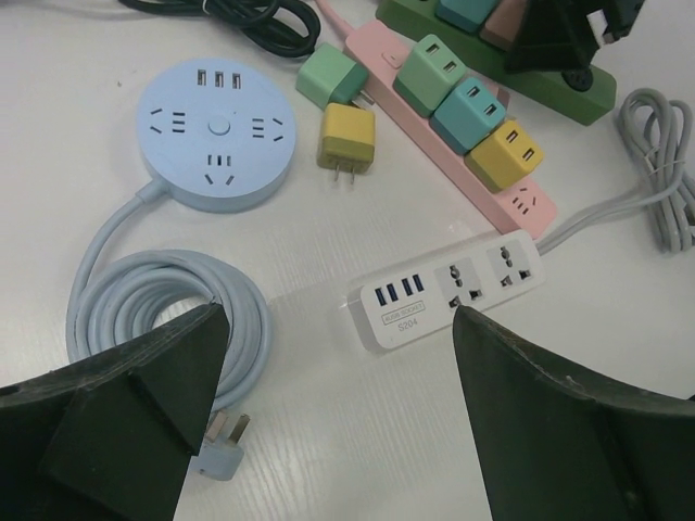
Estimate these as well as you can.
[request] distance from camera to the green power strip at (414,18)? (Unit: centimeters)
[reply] ~37.5 cm.
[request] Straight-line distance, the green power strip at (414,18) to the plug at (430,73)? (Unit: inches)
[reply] ~4.3 in.
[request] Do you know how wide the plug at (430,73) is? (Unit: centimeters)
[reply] ~4.7 cm.
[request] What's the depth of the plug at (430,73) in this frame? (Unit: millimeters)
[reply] ~303 mm.
